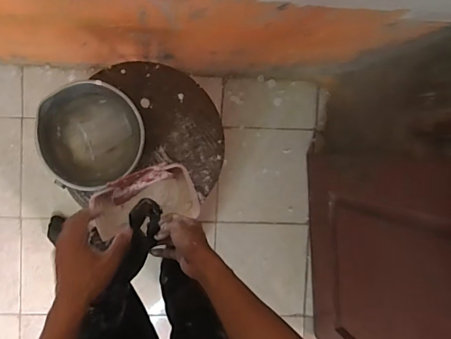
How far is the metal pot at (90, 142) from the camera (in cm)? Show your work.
Opposite edges: (90, 79), (90, 191)
Actual size ≈ 20.6 cm
Size in pixels = 191 - 79 = 112 px
Focal length ≈ 400 px
Distance from the camera = focal length × actual size / size in pixels = 400 × 20.6 / 112 = 73.6 cm
